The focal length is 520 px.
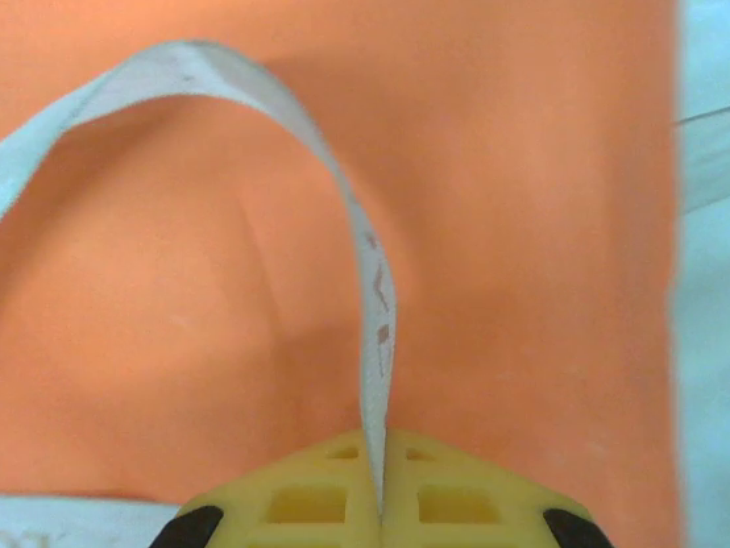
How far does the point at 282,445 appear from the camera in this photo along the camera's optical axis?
12.8 cm

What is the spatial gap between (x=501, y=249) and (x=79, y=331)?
0.10 metres

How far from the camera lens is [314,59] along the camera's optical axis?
124 millimetres

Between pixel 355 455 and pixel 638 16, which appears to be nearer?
pixel 355 455

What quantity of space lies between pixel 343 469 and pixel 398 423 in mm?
62

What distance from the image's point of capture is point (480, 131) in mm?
128

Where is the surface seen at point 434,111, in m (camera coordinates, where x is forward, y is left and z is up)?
(0.127, -0.017, 0.040)

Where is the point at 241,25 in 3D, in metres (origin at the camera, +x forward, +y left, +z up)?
(0.122, 0.029, 0.059)

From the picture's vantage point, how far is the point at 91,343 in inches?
4.82

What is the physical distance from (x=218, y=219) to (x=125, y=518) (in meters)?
0.07

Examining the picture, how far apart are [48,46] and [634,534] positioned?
0.20 m

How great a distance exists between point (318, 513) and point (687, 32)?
14.1 cm

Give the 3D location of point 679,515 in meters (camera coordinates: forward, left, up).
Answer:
(0.143, -0.088, -0.068)

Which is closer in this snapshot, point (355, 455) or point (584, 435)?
point (355, 455)

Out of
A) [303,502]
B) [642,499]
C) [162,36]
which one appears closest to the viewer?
[303,502]

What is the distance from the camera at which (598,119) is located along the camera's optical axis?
0.13 meters

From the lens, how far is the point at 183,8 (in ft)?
0.39

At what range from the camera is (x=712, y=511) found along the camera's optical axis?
0.471ft

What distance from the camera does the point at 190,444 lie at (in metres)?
0.13

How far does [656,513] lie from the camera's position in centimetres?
14.3

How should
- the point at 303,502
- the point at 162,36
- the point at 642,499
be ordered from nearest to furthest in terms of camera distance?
the point at 303,502, the point at 162,36, the point at 642,499

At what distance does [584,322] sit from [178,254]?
104mm

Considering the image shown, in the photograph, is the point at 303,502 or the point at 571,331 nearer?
the point at 303,502
